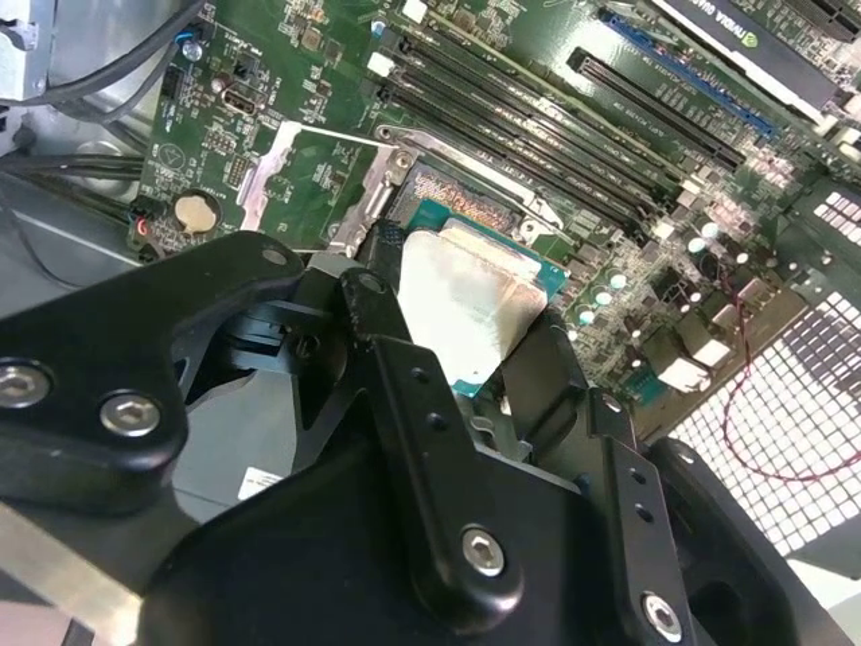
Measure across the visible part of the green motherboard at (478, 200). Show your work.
Actual size ≈ 31.9 cm
Opposite edges: (147, 200), (795, 200)
Size in pixels = 795 − 147 = 648 px
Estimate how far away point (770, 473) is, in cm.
23.6
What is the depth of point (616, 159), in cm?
24.6
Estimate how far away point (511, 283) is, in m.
0.141
